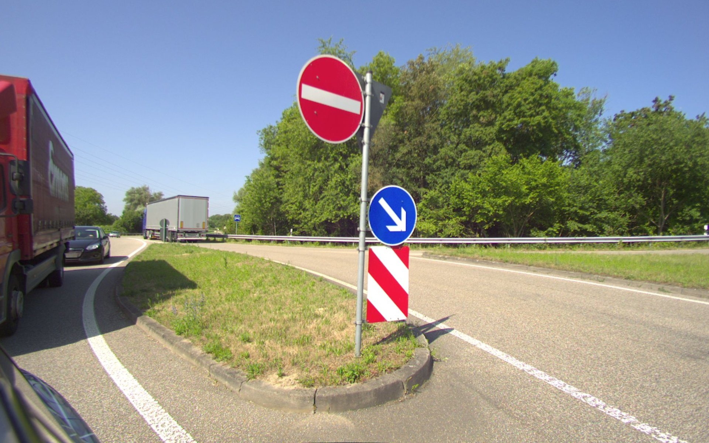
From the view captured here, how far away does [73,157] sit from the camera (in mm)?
11234

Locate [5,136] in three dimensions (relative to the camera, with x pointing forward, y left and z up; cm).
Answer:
(511, 476, 114)

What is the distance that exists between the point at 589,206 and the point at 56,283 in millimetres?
30612

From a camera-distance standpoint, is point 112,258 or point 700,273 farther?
point 112,258

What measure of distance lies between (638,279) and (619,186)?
26.8 m

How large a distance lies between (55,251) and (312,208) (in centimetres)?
2378

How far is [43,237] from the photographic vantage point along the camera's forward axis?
6291mm

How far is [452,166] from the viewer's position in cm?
3323

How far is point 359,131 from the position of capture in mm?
3650

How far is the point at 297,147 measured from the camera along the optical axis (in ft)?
114

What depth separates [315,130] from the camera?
9.98 feet

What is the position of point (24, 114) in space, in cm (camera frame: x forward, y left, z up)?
(539, 475, 150)

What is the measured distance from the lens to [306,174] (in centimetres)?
3431

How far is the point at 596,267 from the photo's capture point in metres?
10.1

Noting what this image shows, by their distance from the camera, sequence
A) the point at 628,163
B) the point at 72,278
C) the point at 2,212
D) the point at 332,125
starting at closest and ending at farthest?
the point at 332,125
the point at 2,212
the point at 72,278
the point at 628,163

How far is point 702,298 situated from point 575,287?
6.75 feet

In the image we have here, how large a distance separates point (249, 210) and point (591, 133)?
40683mm

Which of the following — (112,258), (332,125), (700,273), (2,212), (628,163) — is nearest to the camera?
(332,125)

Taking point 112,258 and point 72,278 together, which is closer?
point 72,278

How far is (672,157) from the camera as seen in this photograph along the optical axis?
2478cm

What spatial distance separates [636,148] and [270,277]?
33.0 metres

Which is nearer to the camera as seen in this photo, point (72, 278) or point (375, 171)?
point (72, 278)

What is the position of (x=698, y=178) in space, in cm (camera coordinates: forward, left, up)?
(2567, -2438, 279)
